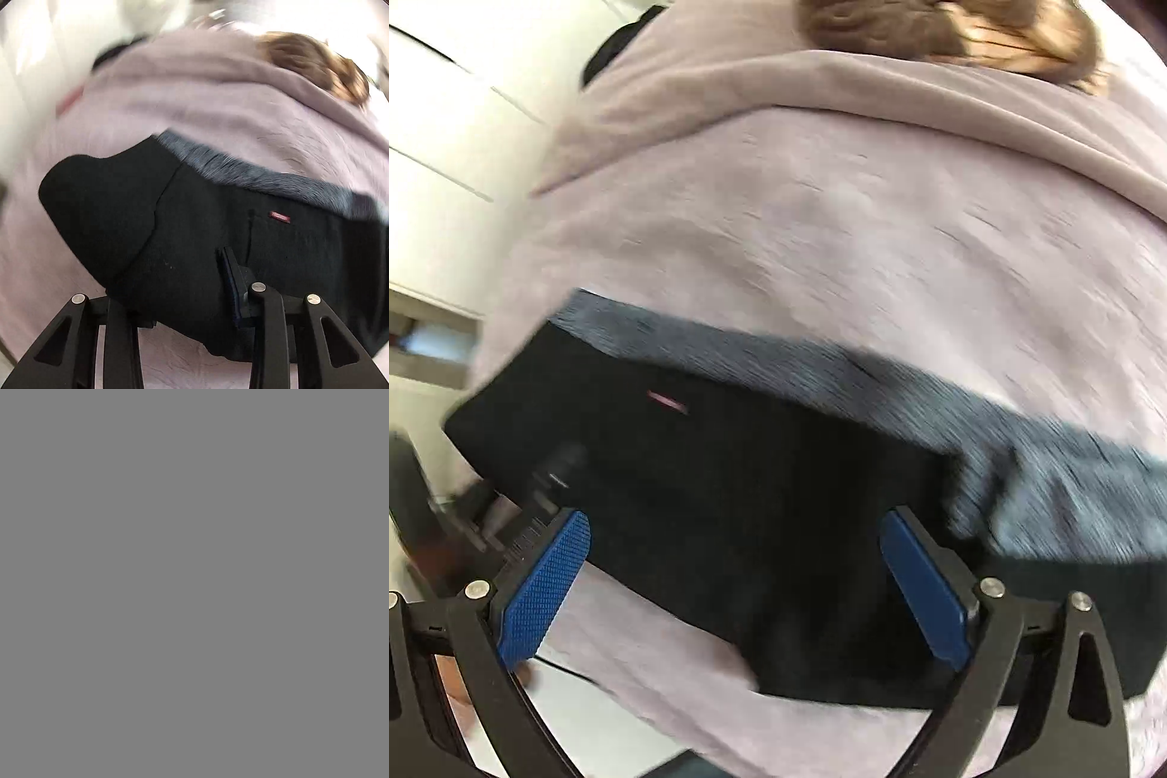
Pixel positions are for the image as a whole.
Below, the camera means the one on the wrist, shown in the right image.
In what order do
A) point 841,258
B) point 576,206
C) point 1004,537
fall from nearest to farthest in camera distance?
point 1004,537 < point 841,258 < point 576,206

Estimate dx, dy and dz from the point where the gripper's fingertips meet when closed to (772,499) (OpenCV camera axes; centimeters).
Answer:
(1.1, 2.3, 8.6)

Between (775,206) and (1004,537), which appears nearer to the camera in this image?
(1004,537)

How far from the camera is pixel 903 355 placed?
20.4cm

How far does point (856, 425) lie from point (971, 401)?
0.225ft

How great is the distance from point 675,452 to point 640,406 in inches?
1.75

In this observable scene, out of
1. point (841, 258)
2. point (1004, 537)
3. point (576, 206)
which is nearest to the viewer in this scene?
point (1004, 537)

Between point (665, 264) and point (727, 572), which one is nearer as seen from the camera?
point (727, 572)

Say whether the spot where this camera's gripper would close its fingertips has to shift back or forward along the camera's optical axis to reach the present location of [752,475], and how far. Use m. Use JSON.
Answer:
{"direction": "forward", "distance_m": 0.092}

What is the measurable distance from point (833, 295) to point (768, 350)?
5.4cm

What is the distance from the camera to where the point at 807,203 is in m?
0.237

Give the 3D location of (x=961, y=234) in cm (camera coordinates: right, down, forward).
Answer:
(12.2, -10.1, 20.5)

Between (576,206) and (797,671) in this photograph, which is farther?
(576,206)

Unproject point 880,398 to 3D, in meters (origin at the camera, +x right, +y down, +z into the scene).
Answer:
(0.058, 0.005, 0.204)

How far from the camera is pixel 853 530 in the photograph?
0.195 metres

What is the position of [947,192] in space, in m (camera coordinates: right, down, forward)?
(0.123, -0.138, 0.214)

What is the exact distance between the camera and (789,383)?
0.738 ft

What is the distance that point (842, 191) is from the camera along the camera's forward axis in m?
0.233

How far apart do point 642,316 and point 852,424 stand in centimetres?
17.9

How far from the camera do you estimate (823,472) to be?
0.209 metres

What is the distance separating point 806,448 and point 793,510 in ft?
0.125

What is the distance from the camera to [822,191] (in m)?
0.237

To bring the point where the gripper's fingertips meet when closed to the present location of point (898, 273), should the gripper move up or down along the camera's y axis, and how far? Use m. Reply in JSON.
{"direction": "up", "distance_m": 0.113}

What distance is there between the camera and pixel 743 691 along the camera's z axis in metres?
0.192

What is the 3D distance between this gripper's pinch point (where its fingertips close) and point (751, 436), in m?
0.100

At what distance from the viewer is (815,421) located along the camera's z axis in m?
0.218

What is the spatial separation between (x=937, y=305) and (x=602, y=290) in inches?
10.64
